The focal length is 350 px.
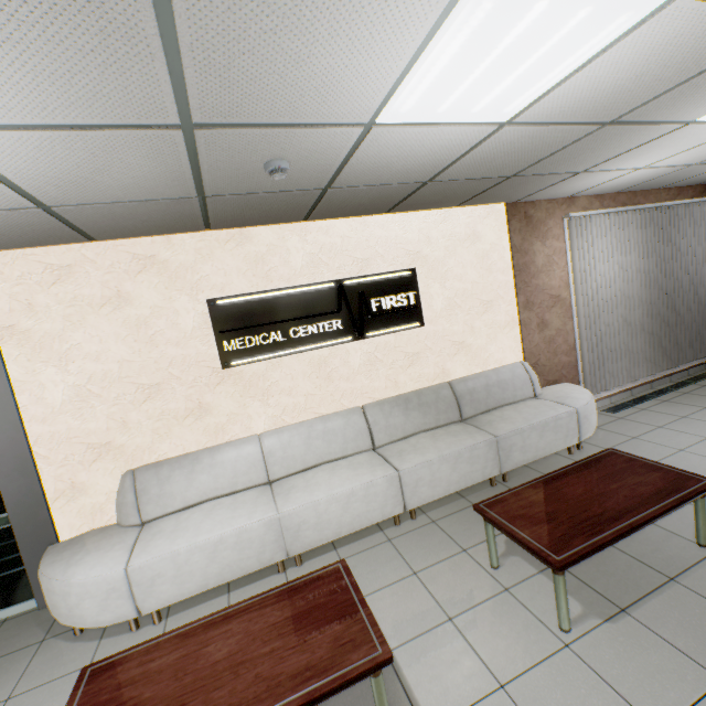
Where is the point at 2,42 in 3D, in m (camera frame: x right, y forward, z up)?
(-1.12, 1.13, 1.00)

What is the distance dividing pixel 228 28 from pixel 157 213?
2001 mm

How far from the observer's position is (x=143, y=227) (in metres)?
3.15

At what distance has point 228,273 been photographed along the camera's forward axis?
3738 millimetres

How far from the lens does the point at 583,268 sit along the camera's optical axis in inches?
205

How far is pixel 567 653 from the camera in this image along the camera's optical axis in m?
2.12

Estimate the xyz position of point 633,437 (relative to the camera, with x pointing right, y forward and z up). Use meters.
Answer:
(3.60, 4.53, -1.08)

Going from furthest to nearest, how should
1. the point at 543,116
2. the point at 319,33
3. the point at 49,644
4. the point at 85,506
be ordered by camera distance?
the point at 85,506, the point at 49,644, the point at 543,116, the point at 319,33

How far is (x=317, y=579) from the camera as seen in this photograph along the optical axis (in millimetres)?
2352

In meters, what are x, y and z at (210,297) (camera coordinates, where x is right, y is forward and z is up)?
(-1.49, 3.69, 0.58)

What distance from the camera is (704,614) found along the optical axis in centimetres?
220

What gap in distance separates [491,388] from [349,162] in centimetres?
335

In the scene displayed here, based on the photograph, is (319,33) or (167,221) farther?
(167,221)

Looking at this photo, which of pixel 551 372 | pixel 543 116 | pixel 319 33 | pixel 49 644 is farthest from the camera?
pixel 551 372

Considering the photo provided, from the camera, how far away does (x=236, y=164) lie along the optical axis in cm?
227

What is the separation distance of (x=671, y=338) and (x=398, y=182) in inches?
231

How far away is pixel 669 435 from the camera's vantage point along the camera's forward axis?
4426 mm

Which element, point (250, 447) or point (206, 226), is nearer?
point (206, 226)

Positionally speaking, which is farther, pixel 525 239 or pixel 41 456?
pixel 525 239

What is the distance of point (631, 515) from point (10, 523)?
520 cm

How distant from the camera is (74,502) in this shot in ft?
11.2

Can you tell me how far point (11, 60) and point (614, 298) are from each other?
6.74 metres

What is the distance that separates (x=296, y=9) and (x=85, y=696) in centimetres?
325
